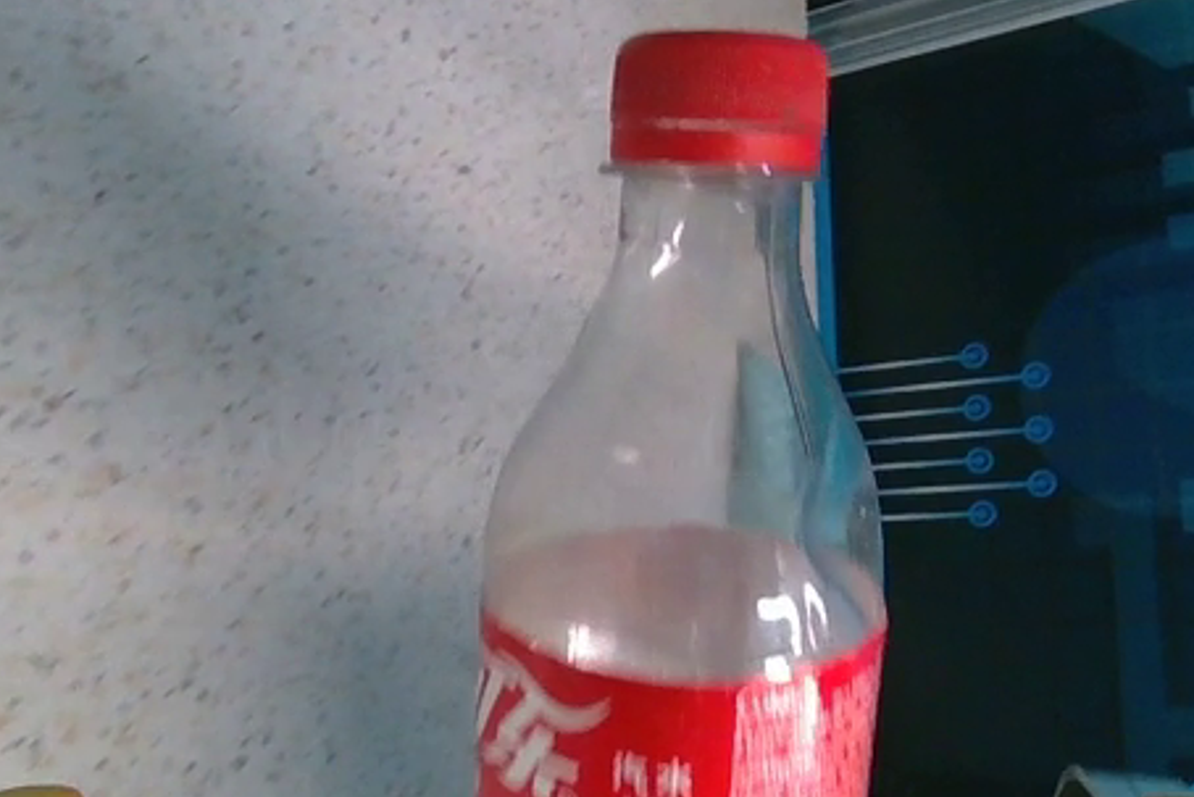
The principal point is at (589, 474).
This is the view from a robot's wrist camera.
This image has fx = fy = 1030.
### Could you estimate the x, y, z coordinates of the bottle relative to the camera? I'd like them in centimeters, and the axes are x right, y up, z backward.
(1.3, -1.9, -14.1)

